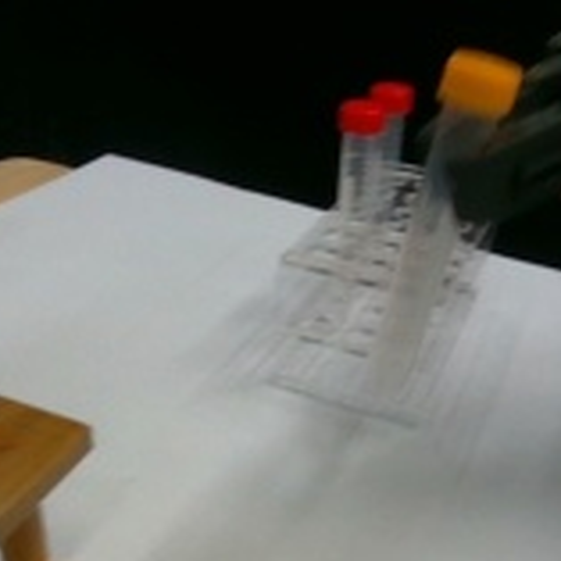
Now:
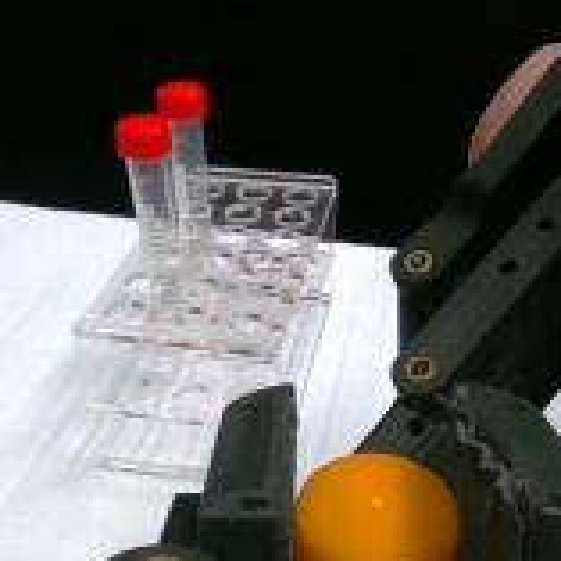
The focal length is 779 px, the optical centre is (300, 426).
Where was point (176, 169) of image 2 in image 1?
[376, 156]
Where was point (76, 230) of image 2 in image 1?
[258, 209]
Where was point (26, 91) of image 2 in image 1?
[206, 103]
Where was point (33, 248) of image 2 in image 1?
[222, 216]
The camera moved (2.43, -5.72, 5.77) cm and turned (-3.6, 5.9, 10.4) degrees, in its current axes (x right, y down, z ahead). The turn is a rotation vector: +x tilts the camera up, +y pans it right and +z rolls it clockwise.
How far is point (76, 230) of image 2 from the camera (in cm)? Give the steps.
In image 1: (258, 209)
Lens distortion: small
Corrected for the turn = (258, 209) rotated by (3.6, -5.9, -10.4) degrees = (131, 171)
Parallax in y = 171 - 230 = -59 px
Pixels from centre = 171 - 426 = -255 px
Depth = (focal length · move down - pixels from centre · move ahead) / parallax = (779 · (-5.72) - (-255) · 5.77) / (-59) = (-4455.88 - (-1471.35)) / (-59) = -2984.53 / (-59) = 50.6 cm
